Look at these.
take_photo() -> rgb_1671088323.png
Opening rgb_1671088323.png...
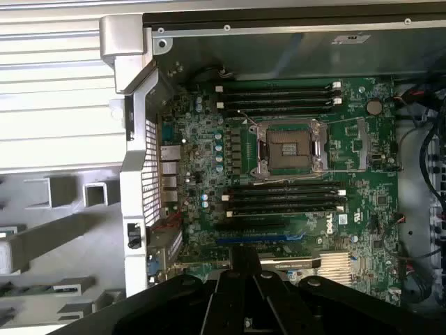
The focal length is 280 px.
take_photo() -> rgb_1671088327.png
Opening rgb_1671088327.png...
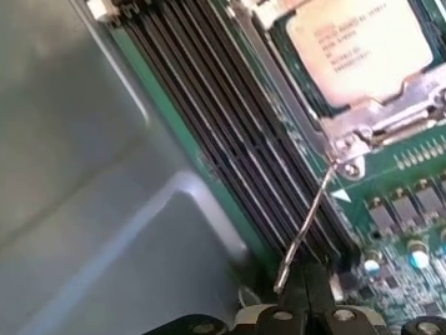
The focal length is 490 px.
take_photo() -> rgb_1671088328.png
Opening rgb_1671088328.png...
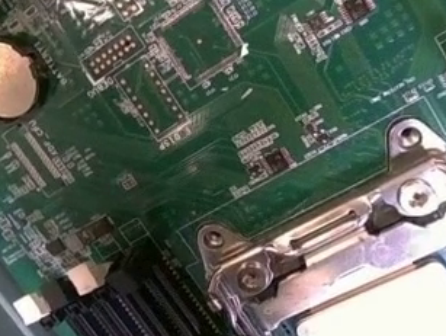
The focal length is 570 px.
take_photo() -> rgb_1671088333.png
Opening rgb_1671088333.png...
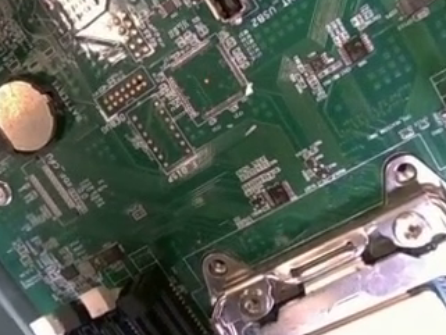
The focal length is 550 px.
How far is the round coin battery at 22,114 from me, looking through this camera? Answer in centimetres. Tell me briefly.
Looks like 14.8 cm.
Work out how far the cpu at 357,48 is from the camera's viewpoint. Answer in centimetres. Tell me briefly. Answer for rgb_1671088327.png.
Roughly 17.1 cm.
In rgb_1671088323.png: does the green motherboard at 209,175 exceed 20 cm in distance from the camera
Yes.
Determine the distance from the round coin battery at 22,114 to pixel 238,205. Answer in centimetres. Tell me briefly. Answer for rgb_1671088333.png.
That's roughly 6.4 cm.
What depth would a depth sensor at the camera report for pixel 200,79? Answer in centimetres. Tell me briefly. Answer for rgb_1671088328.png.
I'd say 14.2 cm.
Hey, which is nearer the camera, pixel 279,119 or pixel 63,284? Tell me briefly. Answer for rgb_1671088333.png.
Pixel 279,119, by the look of it.
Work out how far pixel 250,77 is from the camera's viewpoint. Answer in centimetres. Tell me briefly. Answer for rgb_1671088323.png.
Looks like 35.5 cm.
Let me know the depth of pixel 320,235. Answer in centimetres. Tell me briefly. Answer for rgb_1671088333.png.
Close to 15.0 cm.
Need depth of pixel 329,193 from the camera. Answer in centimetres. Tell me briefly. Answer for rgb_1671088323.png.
About 35.5 cm.
